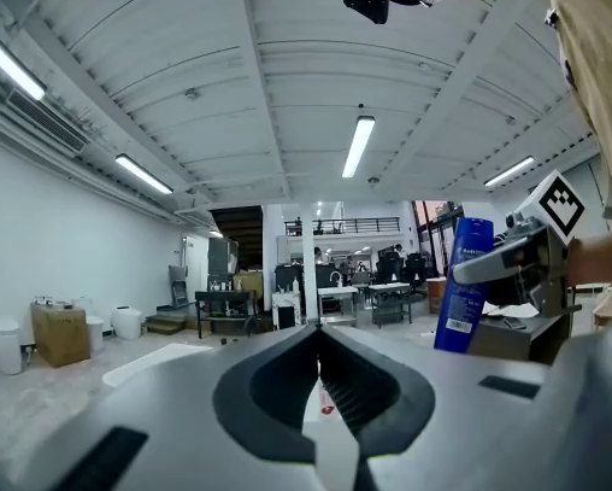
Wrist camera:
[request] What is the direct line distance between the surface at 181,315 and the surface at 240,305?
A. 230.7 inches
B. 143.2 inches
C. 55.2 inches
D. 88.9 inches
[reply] C. 55.2 inches
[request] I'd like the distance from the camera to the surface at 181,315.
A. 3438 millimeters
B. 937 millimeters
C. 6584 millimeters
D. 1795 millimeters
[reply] A. 3438 millimeters
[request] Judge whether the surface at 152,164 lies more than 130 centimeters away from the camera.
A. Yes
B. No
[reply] A. Yes
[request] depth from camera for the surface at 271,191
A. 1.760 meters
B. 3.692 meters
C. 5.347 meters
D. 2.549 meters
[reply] B. 3.692 meters
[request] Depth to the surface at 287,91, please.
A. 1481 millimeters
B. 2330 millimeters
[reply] A. 1481 millimeters
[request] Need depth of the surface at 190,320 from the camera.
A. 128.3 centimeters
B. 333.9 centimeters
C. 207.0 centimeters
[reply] B. 333.9 centimeters
